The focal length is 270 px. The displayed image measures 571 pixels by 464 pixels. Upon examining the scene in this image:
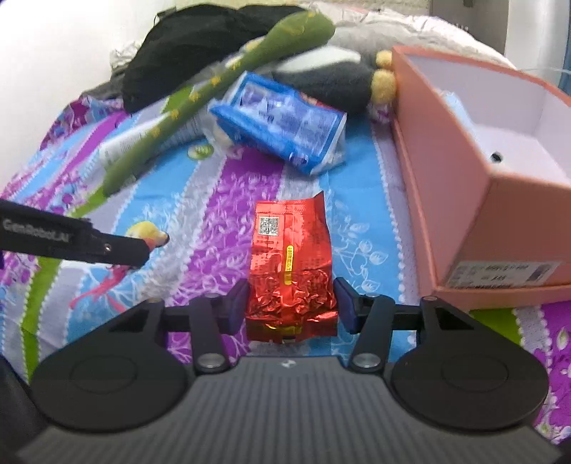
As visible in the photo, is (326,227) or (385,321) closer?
(385,321)

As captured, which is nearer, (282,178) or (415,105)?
(415,105)

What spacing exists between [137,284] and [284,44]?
36.4 centimetres

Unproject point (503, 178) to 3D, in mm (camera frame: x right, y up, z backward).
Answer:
(90, 18, -84)

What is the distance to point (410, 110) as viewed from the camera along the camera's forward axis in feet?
0.76

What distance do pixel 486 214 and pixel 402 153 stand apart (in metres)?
0.18

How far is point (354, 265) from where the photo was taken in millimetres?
196

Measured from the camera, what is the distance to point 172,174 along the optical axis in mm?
323

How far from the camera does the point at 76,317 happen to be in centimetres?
18.1

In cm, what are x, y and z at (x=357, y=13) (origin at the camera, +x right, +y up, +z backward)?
(28.5, 88.9, -84.9)

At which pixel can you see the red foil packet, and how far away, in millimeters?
(290, 264), 146 millimeters

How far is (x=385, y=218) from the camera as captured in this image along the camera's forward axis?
226mm

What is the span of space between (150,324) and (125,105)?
0.69m

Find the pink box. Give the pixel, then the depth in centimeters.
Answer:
(500, 228), 10.1 centimeters

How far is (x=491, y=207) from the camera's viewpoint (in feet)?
0.31

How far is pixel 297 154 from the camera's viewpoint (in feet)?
0.90

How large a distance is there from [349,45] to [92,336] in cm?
66.1

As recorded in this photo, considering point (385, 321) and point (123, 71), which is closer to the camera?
point (385, 321)

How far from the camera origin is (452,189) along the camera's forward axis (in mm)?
131
